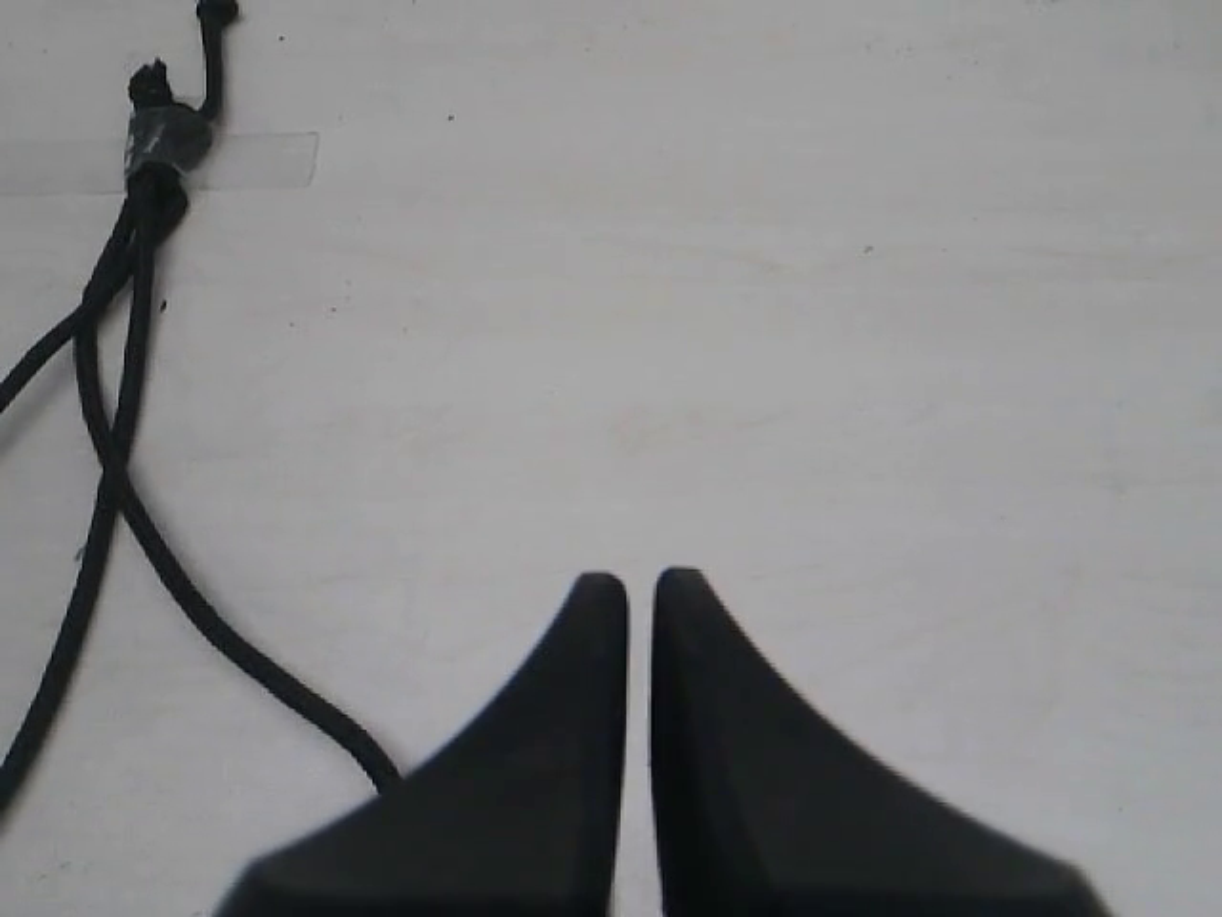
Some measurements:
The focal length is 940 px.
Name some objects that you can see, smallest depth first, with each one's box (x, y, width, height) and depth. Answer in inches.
1. black cord: [0, 0, 399, 820], 14.6 in
2. clear tape strip: [0, 132, 319, 65], 15.6 in

